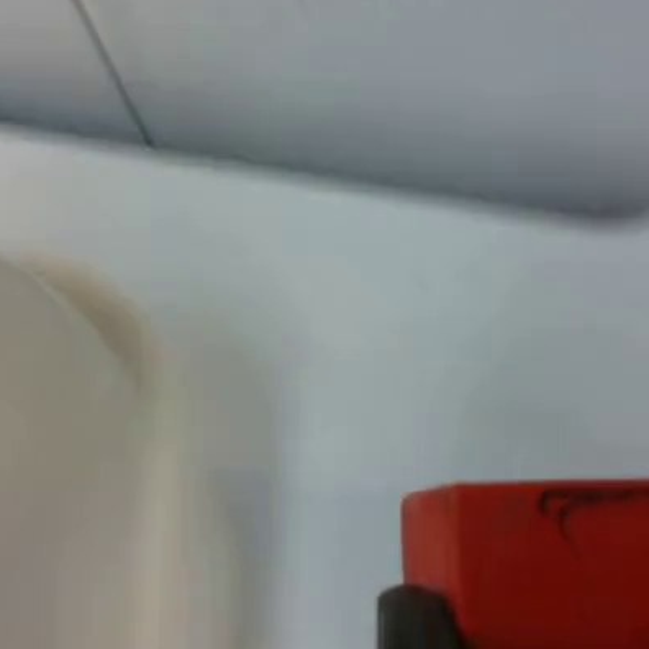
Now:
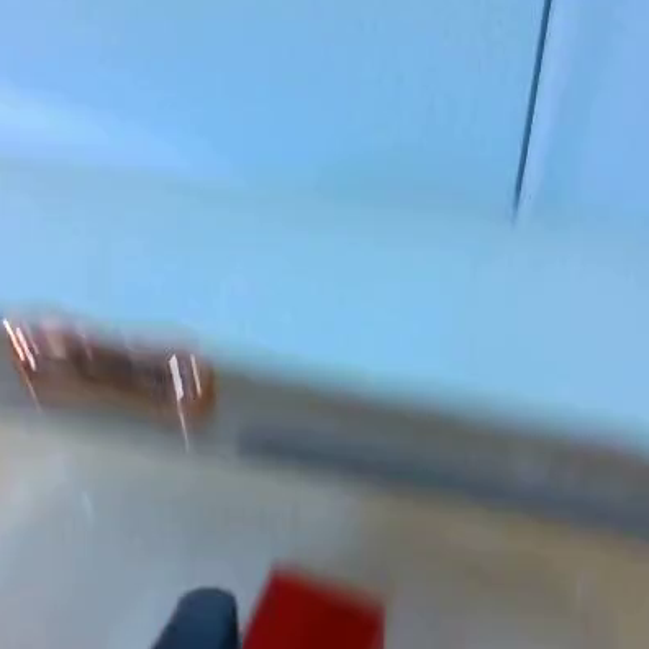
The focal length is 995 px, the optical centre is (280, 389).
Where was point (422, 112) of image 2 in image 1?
[3, 3]
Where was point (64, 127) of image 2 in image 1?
out of view
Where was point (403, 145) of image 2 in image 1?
[9, 38]
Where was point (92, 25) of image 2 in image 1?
out of view
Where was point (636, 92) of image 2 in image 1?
out of view
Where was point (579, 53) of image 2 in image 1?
out of view
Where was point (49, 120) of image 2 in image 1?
out of view
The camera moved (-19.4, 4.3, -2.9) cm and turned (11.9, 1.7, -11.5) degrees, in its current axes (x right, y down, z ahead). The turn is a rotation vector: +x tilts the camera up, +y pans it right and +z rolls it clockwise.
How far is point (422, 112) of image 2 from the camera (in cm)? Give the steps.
Same point in image 1: (3, 3)
Lens distortion: small
Without the rotation = (3, 3) rotated by (-11.9, -1.7, 11.5) degrees = (47, 176)
Disparity in x = 47 − 422 = -375 px
Pixels from centre = 47 − 280 = -233 px
Depth = (focal length × move right − pixels from centre × move ahead) / disparity = (995 × (-19.4) − (-233) × (-2.9)) / (-375) = (-19303 − 675.7) / (-375) = -19978.7 / (-375) = 53.3 cm
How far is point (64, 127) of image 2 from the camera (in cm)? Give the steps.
Same point in image 1: out of view, so can't triangulate
Estimated depth ≈ 69.1 cm
